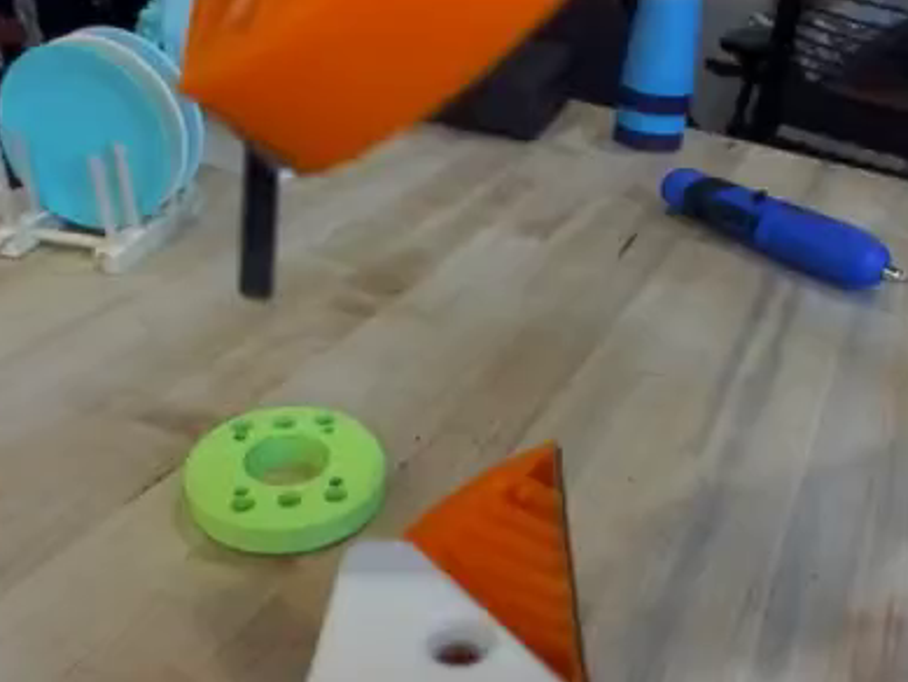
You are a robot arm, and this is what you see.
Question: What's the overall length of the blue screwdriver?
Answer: about 0.214 metres

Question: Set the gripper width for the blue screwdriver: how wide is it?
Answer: about 0.044 metres

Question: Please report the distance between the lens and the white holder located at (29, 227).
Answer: about 0.561 metres

